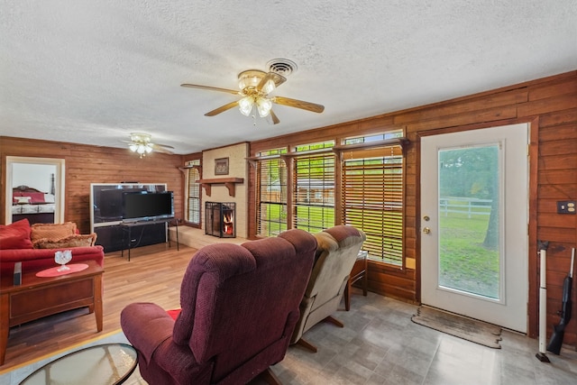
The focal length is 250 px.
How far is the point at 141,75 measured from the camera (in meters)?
2.23

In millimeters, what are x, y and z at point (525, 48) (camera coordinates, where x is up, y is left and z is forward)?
(1027, -1685, 1796)

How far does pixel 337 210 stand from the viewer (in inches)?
149

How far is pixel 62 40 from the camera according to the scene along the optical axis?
169 centimetres

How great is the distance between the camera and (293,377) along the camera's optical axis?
1851 mm

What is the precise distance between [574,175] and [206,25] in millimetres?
3116

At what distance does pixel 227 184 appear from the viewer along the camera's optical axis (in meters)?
5.49

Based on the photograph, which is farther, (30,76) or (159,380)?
(30,76)

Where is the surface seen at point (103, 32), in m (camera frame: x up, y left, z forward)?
(1.03, 1.19, 1.62)

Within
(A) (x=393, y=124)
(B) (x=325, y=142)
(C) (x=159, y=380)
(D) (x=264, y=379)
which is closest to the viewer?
(C) (x=159, y=380)

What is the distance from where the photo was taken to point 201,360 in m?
1.17

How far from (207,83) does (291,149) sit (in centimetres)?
230

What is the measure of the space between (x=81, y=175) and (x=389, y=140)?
6217 millimetres

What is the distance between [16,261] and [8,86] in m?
1.69

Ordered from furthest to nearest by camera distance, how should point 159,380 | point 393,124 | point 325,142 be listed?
point 325,142 > point 393,124 > point 159,380

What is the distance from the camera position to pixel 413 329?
2480mm

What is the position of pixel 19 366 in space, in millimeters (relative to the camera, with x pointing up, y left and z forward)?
(-1363, 2108, 1976)

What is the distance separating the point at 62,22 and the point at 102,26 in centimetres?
21

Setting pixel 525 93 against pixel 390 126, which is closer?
pixel 525 93

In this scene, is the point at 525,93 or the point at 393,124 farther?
the point at 393,124

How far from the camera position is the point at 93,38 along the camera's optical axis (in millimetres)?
1679

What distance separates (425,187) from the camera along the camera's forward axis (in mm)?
2918

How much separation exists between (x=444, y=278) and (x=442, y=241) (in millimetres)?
410
